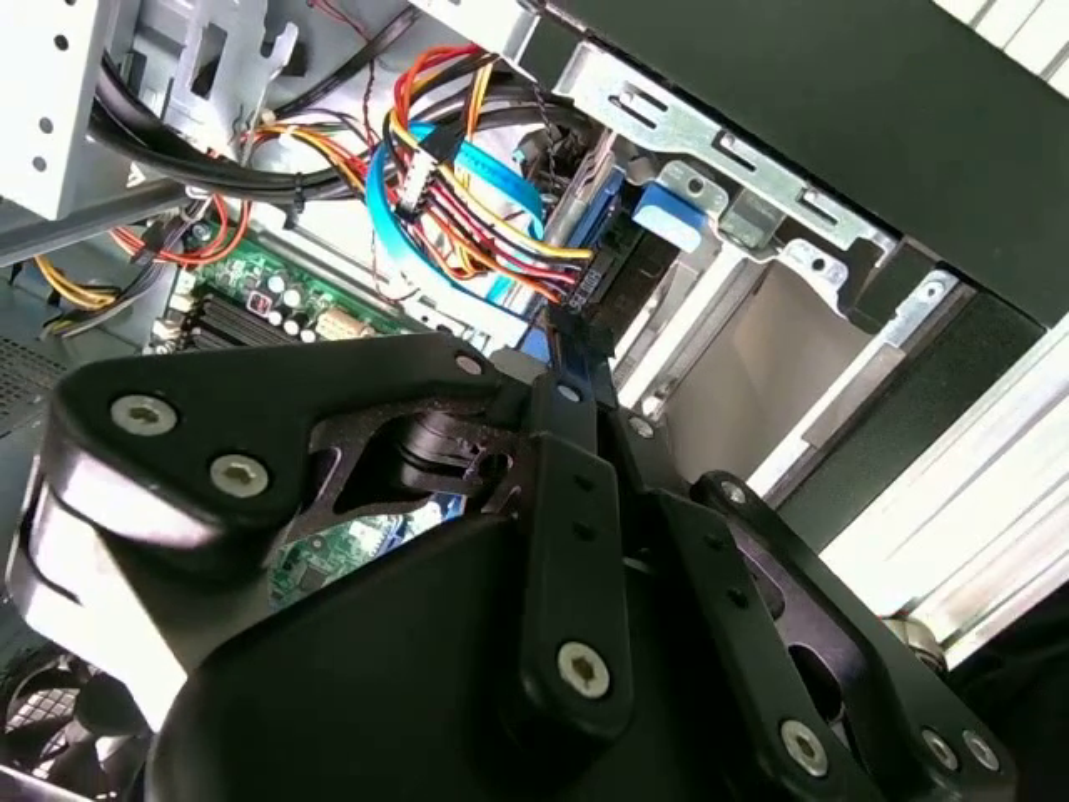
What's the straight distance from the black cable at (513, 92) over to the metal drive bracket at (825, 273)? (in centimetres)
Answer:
The distance of the black cable at (513, 92) from the metal drive bracket at (825, 273) is about 12.7 centimetres.
